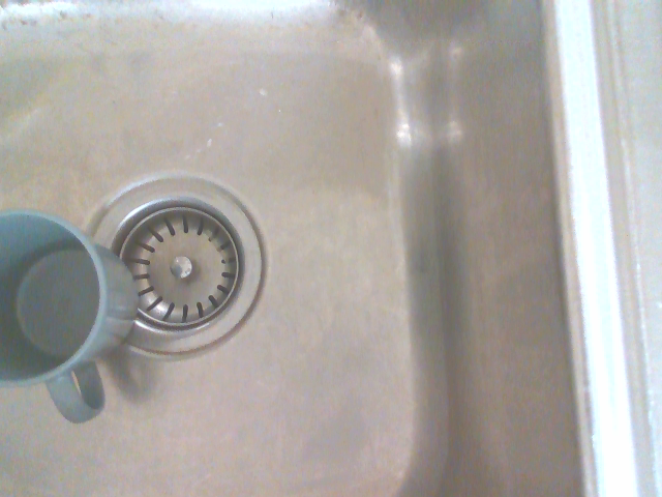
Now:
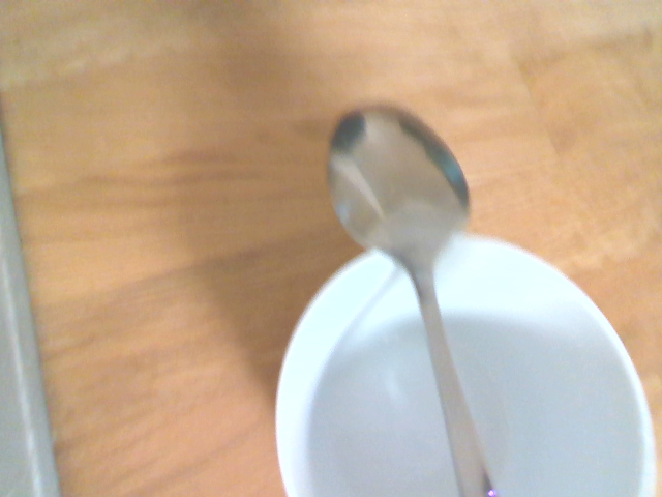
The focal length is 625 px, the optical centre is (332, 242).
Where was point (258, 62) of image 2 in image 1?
out of view
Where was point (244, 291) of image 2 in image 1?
out of view
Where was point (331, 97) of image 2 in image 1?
out of view
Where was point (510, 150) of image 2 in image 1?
out of view
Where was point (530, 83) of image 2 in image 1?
out of view
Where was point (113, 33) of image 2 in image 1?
out of view
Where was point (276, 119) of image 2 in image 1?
out of view
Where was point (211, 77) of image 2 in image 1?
out of view
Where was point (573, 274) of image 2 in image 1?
out of view
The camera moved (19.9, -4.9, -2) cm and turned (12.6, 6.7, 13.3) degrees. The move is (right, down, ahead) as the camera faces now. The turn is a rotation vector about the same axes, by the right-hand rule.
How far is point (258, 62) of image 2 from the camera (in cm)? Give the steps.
Match in image 1: out of view, so can't triangulate
Estimated depth: about 29.9 cm
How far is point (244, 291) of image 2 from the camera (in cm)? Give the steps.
Match in image 1: out of view, so can't triangulate
Estimated depth: about 26.8 cm
